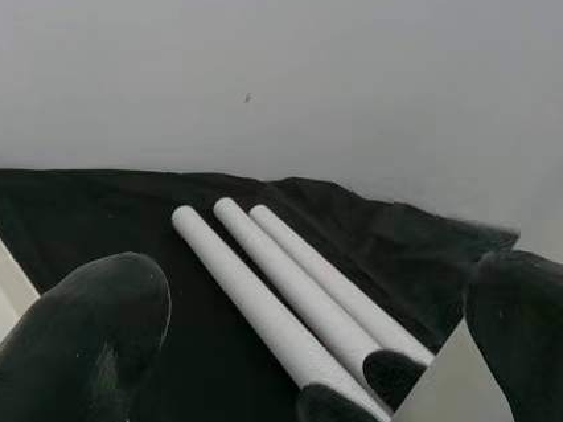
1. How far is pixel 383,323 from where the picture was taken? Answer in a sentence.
The estimated depth of pixel 383,323 from the camera is 43 centimetres.
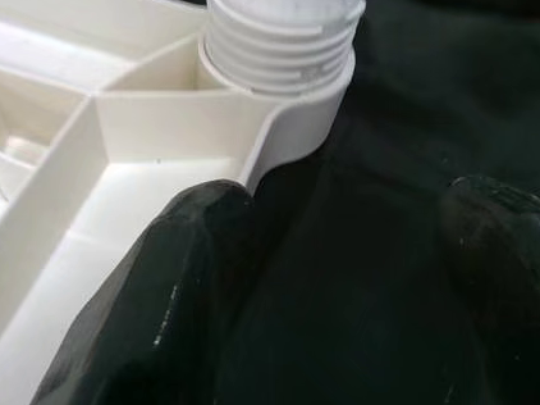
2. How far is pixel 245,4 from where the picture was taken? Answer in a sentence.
The estimated depth of pixel 245,4 from the camera is 16 centimetres.
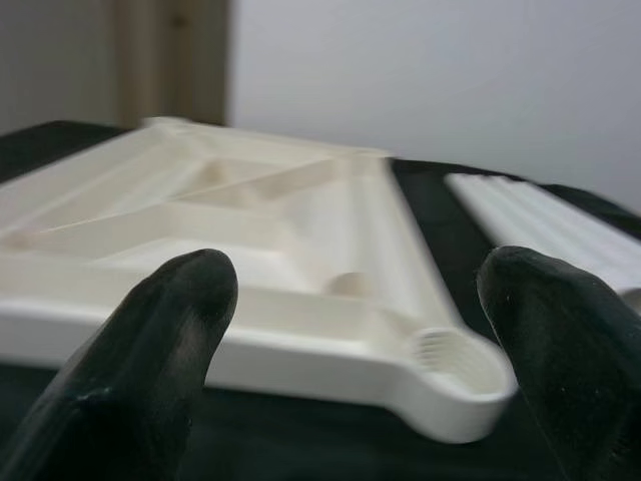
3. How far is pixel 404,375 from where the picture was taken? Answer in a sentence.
The estimated depth of pixel 404,375 from the camera is 19 centimetres.
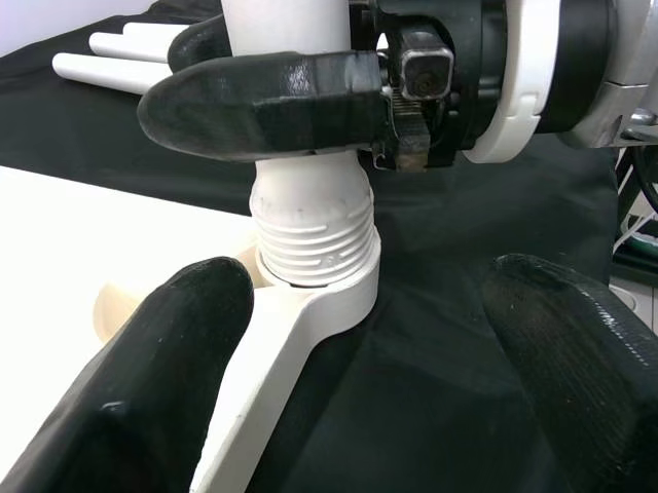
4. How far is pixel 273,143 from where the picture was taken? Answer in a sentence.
The estimated depth of pixel 273,143 from the camera is 10 centimetres.
